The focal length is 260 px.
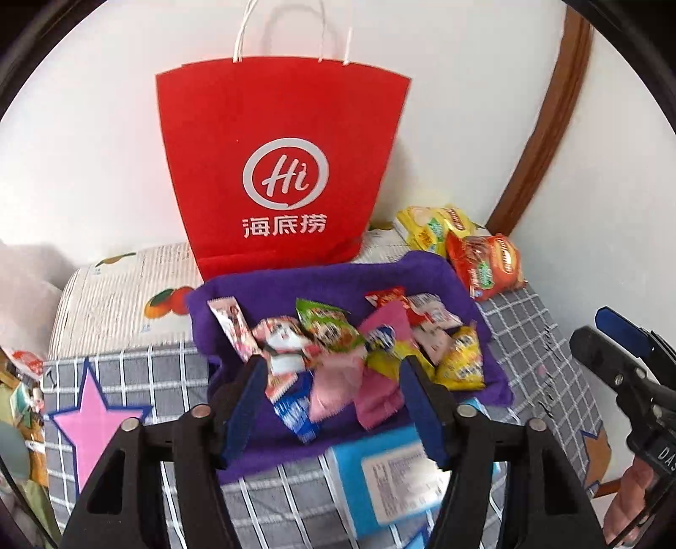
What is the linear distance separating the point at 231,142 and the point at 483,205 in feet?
2.01

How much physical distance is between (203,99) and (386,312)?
0.902 ft

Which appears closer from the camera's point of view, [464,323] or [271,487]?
[271,487]

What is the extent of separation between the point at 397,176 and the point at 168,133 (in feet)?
1.24

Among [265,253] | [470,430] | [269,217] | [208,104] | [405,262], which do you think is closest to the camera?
[470,430]

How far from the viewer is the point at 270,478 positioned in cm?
20.1

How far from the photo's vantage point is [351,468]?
0.570ft

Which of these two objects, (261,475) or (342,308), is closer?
(261,475)

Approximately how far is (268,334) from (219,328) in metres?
0.06

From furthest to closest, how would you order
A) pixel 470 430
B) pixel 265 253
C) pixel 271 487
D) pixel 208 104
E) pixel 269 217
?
pixel 265 253
pixel 269 217
pixel 271 487
pixel 208 104
pixel 470 430

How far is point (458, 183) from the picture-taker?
47.7cm

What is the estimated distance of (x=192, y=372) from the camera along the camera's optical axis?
0.25 metres

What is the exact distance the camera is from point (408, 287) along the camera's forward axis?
1.184 feet

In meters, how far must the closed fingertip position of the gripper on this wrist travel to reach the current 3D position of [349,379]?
0.11

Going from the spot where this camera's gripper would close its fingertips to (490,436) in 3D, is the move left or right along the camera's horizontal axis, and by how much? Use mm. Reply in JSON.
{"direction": "right", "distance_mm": 48}

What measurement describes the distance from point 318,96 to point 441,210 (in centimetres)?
33.5

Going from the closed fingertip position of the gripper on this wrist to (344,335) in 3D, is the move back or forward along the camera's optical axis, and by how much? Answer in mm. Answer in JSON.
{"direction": "forward", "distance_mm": 116}

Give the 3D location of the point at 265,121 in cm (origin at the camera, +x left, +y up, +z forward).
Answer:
(5.8, 14.6, 18.0)

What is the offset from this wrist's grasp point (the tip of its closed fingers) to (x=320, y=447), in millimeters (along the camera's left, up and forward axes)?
(11, -102, 72)

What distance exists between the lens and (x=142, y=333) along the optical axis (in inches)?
10.42

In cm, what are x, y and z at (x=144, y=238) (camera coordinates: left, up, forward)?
(30.7, 9.0, 33.5)

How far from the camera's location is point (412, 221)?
16.37 inches

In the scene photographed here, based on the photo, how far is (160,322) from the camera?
281 millimetres

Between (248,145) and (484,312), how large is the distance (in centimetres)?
40.1

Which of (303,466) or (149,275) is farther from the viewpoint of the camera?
(149,275)

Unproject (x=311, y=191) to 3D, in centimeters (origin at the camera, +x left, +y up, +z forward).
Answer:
(2.3, 10.7, 25.6)

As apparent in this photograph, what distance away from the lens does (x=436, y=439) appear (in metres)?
0.07
